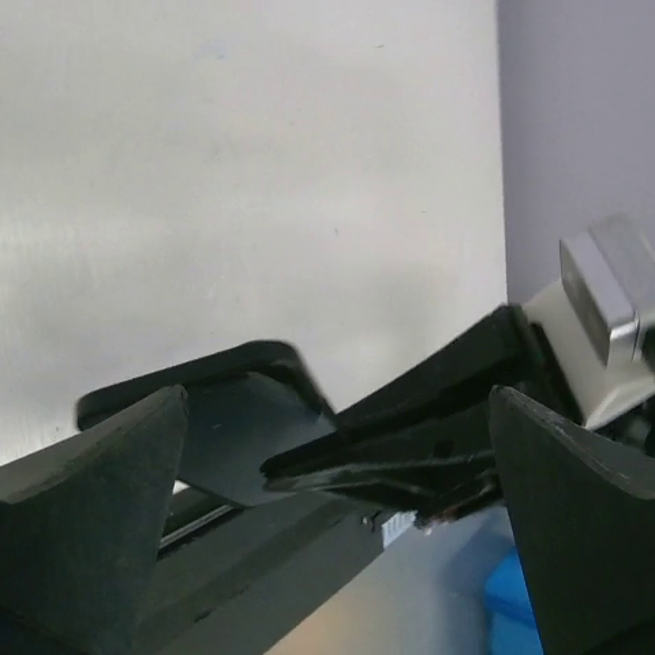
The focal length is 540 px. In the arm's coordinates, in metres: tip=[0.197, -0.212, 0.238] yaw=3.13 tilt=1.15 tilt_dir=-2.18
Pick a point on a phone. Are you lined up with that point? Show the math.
Phone: at (231, 430)
Where the gripper would land if lowered straight down: (267, 389)
Error right in the picture ~ 0.006 m, ignoring height (the point only appears left of the landing spot because of the viewpoint)
Error up in the picture ~ -0.017 m
Picture right, in the arm's axes = (cos(yaw), sin(yaw)) = (cos(3.13), sin(3.13)) = (-1.000, 0.012)
Picture up, in the arm's axes = (-sin(yaw), cos(yaw)) = (-0.012, -1.000)
Move = error right * picture right + error up * picture up = 0.006 * (-1.000, 0.012) + (-0.017) * (-0.012, -1.000) = (-0.006, 0.017) m
New position = tip + move = (0.197, -0.212) + (-0.006, 0.017) = (0.191, -0.195) m
Distance to move = sqrt((-0.006)**2 + 0.017**2) = 0.018 m
Lined up (within 0.02 m)? 0.018 < 0.02, so yes
